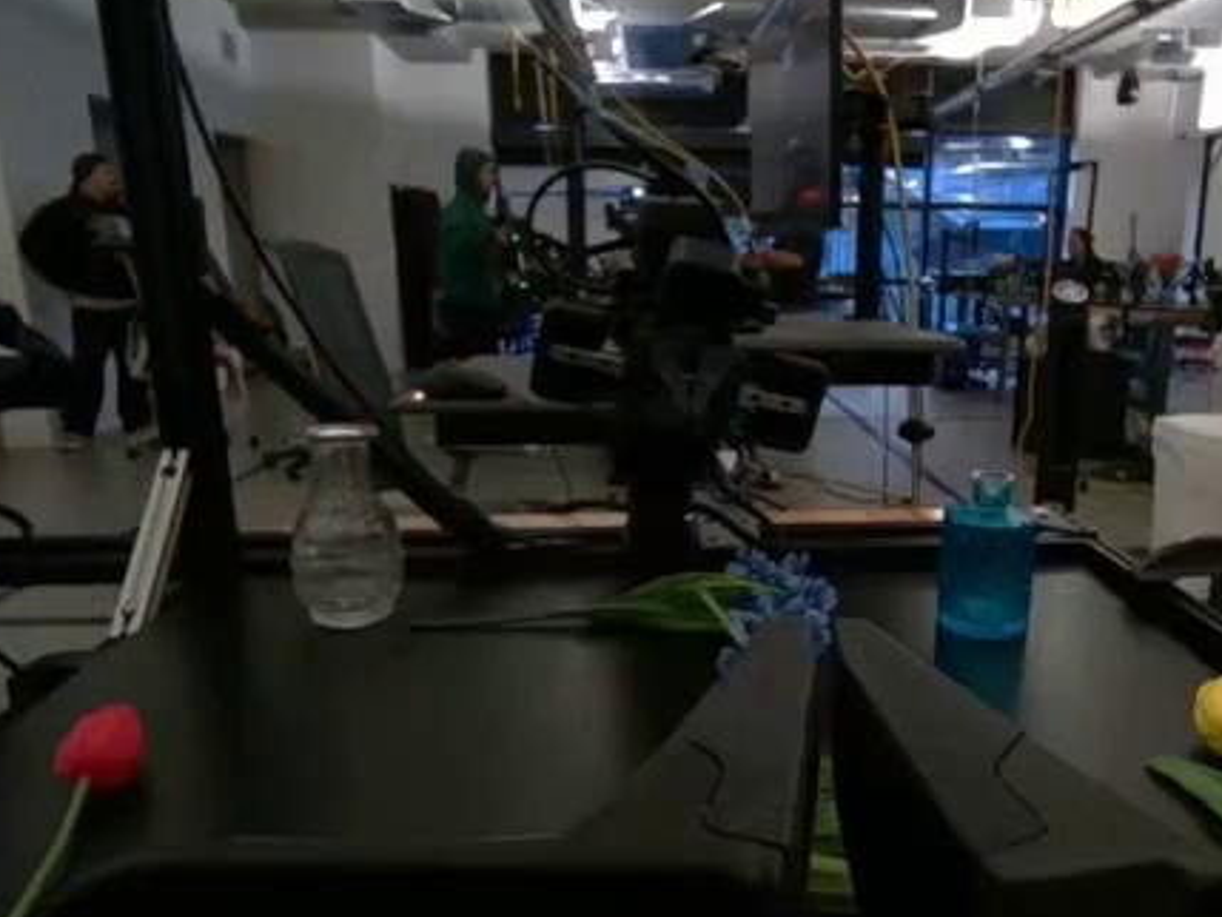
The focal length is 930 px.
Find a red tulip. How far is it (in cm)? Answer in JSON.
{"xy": [106, 744], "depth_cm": 43.1}
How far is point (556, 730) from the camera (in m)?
0.500
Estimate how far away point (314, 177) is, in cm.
545.4
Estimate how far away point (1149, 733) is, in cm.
50.3
